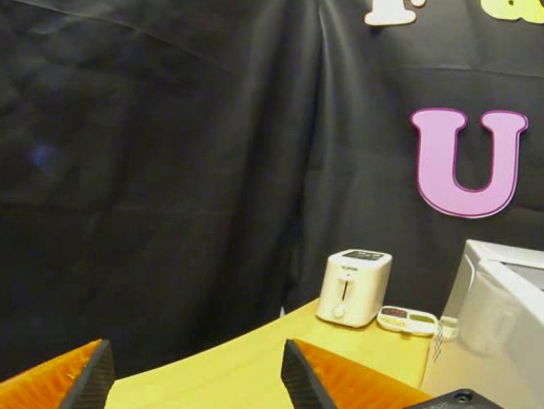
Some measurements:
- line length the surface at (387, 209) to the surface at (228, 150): 459 millimetres
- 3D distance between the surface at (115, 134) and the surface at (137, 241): 211 millimetres
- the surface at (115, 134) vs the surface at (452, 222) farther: the surface at (452, 222)
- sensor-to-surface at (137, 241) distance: 537 millimetres
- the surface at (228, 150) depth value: 689 millimetres
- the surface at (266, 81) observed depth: 768 millimetres
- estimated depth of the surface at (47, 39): 365 millimetres
